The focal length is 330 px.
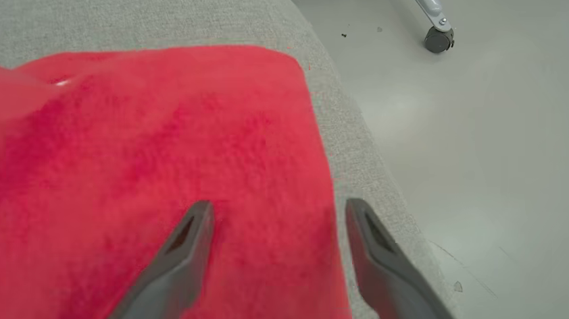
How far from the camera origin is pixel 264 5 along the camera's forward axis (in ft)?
0.84

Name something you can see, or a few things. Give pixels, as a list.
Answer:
- wheeled metal leg [431, 15]
- garment [69, 210]

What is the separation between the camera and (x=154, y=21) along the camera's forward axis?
21.5 cm

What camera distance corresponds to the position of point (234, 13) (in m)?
0.24

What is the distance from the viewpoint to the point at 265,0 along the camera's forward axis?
0.856ft

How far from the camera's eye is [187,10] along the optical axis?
0.23m
